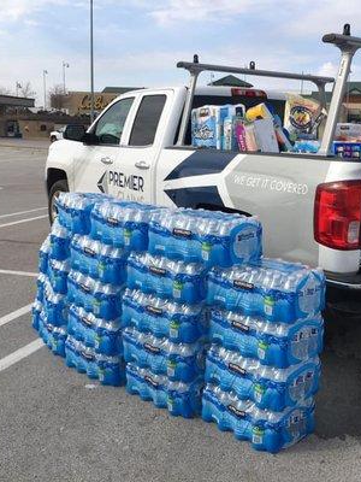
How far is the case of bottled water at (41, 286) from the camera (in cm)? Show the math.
Edges: (42, 274), (40, 302)
Actual size: about 22.8 cm
Size in the image = sqrt((42 - 40)^2 + (302 - 274)^2) = 28 px
Focal length: about 590 px
Depth = focal length * actual size / size in the image = 590 * 22.8 / 28 = 480.4 cm
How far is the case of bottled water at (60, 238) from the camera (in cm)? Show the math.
Edges: (58, 222), (53, 258)
Actual size: about 27.3 cm
Size in the image = sqrt((58 - 53)^2 + (258 - 222)^2) = 36 px
Depth = focal length * actual size / size in the image = 590 * 27.3 / 36 = 447.4 cm
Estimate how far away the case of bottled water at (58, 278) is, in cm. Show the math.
Edges: (57, 260), (57, 293)
Actual size: about 24.7 cm
Size in the image = 293 - 260 = 33 px
Depth = focal length * actual size / size in the image = 590 * 24.7 / 33 = 441.6 cm
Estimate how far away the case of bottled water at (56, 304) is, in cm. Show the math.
Edges: (51, 287), (50, 323)
Actual size: about 27.8 cm
Size in the image = sqrt((51 - 50)^2 + (323 - 287)^2) = 36 px
Depth = focal length * actual size / size in the image = 590 * 27.8 / 36 = 455.6 cm
